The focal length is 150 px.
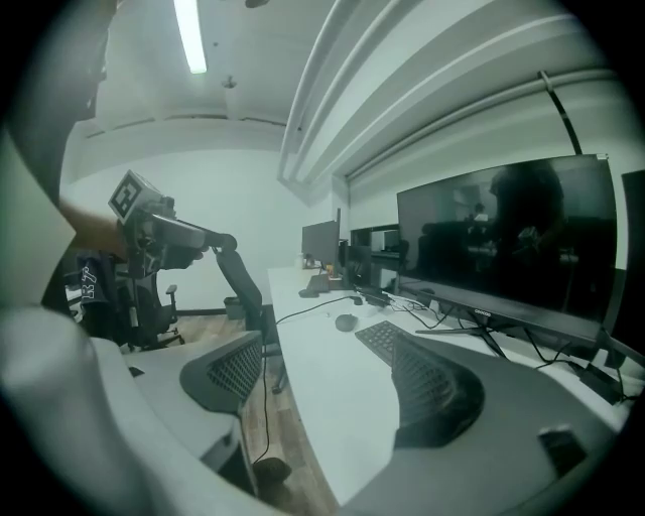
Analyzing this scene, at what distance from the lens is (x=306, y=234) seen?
1669 mm

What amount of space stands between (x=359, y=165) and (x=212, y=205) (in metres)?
1.983

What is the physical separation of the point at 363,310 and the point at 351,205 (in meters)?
1.350

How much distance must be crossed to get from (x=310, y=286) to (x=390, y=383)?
0.707m

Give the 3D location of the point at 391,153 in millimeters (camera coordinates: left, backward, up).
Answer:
(-538, -990, 833)

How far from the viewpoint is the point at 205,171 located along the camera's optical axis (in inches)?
66.75

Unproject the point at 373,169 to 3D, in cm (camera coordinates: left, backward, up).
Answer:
(-46.0, -122.8, 82.0)

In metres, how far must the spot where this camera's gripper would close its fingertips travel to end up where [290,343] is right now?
0.357

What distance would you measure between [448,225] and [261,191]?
90.41 inches

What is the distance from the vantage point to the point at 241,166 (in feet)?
6.199

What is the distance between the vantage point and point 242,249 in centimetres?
201.8

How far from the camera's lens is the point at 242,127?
5.896 feet

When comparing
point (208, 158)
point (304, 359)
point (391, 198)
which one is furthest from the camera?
point (208, 158)

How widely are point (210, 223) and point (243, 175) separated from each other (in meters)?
0.838

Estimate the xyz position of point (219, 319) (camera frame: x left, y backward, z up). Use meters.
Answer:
(1.495, -1.861, -0.869)

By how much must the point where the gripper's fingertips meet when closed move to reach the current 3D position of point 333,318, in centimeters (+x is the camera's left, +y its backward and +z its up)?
(-4.5, -43.7, -16.8)

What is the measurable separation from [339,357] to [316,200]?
1.997 metres

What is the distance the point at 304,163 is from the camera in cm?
195.8

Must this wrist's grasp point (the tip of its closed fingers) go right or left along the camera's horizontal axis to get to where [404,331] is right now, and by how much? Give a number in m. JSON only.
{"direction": "right", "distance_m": 0.263}

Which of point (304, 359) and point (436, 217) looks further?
point (436, 217)

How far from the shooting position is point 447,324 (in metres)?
0.420

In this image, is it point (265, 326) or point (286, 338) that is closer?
point (286, 338)

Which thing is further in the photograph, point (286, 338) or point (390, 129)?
point (390, 129)

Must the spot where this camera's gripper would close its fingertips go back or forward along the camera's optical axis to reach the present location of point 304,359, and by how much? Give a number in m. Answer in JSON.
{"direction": "forward", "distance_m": 0.227}

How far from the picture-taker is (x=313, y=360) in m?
0.329

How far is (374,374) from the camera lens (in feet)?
0.897

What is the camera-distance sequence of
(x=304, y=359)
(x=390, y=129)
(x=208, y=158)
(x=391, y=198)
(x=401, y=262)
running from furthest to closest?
(x=208, y=158), (x=391, y=198), (x=390, y=129), (x=401, y=262), (x=304, y=359)
